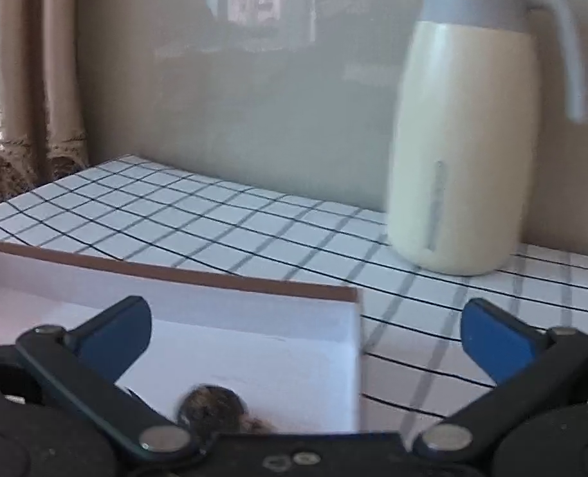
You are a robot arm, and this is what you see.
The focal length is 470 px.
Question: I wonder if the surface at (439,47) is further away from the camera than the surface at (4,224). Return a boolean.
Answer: False

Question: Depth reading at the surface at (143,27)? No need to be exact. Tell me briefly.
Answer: Roughly 62 cm.

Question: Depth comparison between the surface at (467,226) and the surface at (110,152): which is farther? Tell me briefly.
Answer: The surface at (110,152) is the more distant one.

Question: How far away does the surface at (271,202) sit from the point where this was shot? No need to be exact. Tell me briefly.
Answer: The camera is 56 cm from the surface at (271,202).

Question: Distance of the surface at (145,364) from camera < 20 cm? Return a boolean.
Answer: False

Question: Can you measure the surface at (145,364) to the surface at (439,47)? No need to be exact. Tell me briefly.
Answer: Looks like 32 cm.

